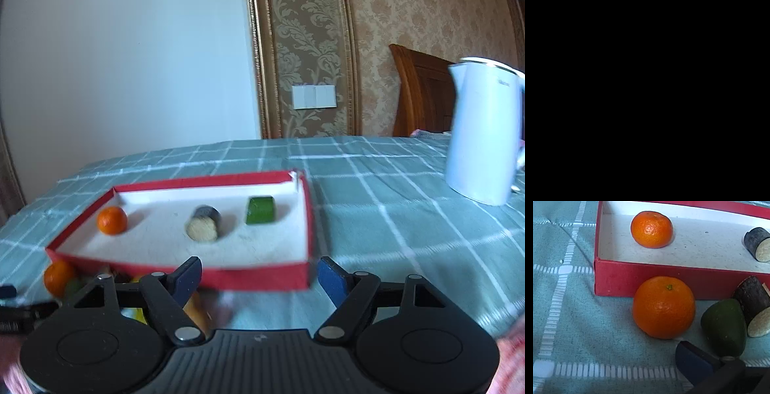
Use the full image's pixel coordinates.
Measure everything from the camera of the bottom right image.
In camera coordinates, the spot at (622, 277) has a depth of seven inches.
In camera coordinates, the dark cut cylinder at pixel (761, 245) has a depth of ten inches.
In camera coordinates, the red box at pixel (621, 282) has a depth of seven inches.
